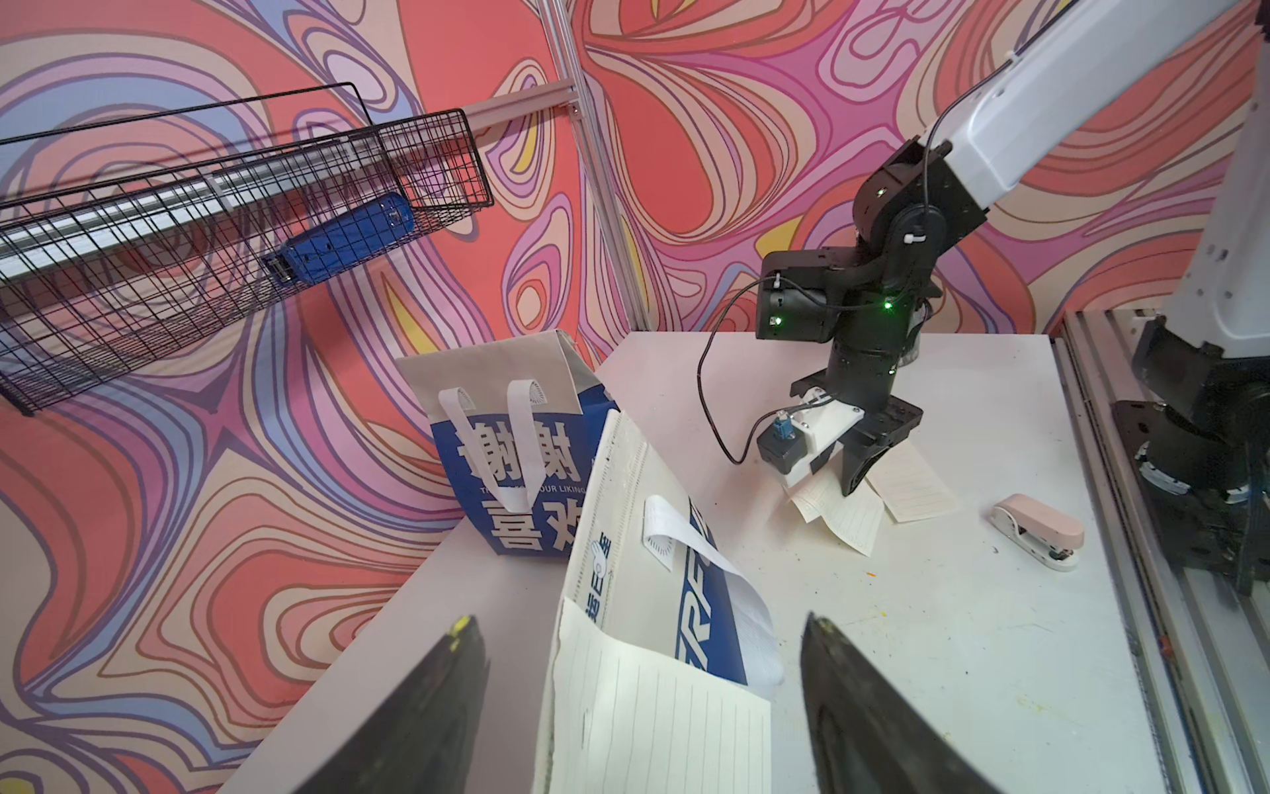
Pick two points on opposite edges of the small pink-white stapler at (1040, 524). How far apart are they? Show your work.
True span ≈ 4.4 cm
Edges: (1027, 551), (1049, 506)
Apparent span = √((1049 − 1027)² + (551 − 506)²) = 50 px
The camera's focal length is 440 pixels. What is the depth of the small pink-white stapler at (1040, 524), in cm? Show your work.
Depth = focal length × true span / apparent span = 440 × 4.4 / 50 = 38.7 cm
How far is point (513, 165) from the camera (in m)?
0.727
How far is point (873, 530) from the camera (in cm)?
46.2
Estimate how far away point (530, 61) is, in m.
0.736
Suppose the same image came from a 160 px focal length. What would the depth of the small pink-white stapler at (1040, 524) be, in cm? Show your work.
Depth = focal length × true span / apparent span = 160 × 4.4 / 50 = 14.1 cm
